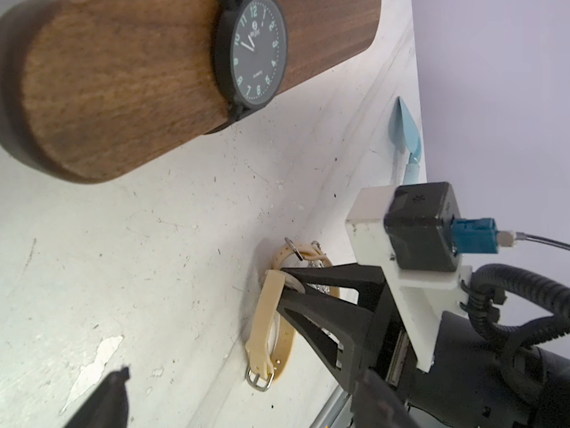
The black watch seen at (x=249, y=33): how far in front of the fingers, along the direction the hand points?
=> ~0.085 m
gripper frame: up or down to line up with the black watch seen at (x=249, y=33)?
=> up
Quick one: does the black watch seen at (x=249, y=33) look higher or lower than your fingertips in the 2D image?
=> higher
